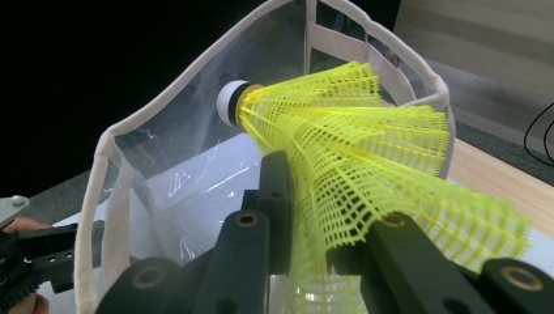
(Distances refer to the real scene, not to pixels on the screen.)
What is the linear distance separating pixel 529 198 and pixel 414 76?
282 millimetres

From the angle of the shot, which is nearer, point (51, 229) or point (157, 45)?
point (51, 229)

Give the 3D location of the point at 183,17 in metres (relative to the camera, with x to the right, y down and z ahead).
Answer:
(-0.338, -0.503, 1.025)

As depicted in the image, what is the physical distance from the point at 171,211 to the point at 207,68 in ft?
0.620

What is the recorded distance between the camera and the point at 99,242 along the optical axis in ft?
0.586

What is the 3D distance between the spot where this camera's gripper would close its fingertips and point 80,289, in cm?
12.9

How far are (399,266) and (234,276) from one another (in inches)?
1.26

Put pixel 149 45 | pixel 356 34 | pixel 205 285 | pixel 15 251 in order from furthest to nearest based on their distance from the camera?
pixel 149 45
pixel 356 34
pixel 15 251
pixel 205 285

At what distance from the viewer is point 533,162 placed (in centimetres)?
129.3

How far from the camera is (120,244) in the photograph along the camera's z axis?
0.198 m

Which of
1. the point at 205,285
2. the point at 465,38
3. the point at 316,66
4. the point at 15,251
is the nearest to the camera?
the point at 205,285

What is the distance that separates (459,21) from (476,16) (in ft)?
0.211

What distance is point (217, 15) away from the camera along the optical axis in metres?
1.075

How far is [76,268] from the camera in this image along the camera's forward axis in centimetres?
14.8

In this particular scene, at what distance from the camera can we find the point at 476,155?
411mm

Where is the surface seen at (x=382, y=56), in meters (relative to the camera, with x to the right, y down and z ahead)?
(0.091, -0.086, 0.244)

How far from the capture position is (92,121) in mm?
1066

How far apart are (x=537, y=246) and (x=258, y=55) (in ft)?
1.139

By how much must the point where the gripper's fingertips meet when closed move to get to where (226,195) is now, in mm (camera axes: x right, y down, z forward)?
(-74, 44, 257)

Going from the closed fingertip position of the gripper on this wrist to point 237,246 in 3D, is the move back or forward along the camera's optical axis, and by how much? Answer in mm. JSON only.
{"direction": "back", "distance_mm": 51}

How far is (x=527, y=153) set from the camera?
1.315 m

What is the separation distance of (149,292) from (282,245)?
3.7 cm

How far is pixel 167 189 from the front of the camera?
37.3 centimetres

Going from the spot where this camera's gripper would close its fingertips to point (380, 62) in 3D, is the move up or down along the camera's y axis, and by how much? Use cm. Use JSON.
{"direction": "up", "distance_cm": 8.9}

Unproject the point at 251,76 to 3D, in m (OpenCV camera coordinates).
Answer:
(-0.028, -0.087, 0.312)

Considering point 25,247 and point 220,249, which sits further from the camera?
point 25,247
